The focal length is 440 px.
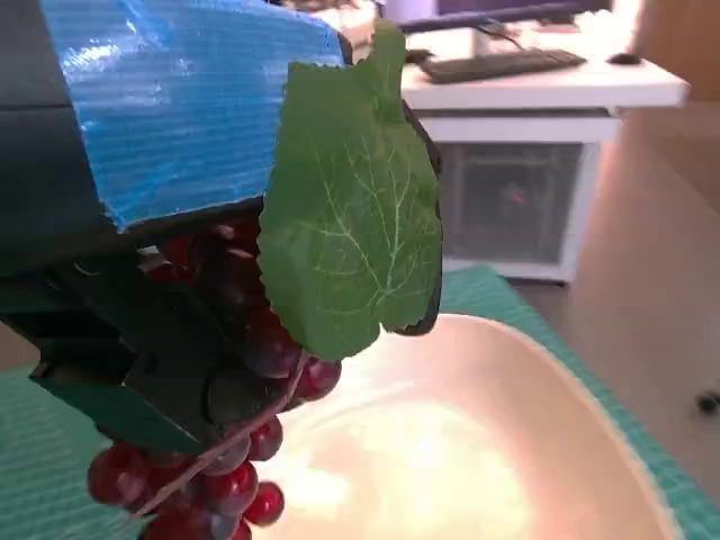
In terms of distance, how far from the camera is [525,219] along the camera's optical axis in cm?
166.2

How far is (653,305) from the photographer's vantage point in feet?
5.362

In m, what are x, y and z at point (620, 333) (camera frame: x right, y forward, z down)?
(0.912, 1.525, 0.212)

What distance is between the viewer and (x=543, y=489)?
10.28 inches

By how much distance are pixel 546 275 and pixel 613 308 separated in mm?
269

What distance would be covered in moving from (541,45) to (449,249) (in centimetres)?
78.0

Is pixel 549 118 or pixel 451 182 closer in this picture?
pixel 549 118

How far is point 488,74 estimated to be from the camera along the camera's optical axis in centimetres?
119.7

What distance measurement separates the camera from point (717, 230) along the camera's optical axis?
6.700ft

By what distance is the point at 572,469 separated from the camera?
252mm

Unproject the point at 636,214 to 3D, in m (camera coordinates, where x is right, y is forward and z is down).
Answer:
(1.410, 2.222, -0.297)

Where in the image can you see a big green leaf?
(350, 241)

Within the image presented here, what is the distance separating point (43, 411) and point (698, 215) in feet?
8.804

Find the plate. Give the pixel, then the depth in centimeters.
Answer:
[450, 451], 29.2 centimeters

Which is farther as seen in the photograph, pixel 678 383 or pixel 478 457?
pixel 678 383

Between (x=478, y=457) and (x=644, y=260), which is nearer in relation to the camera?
(x=478, y=457)

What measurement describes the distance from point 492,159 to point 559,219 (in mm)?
348

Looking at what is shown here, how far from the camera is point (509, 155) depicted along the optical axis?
5.038ft

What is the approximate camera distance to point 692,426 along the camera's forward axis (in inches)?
47.48
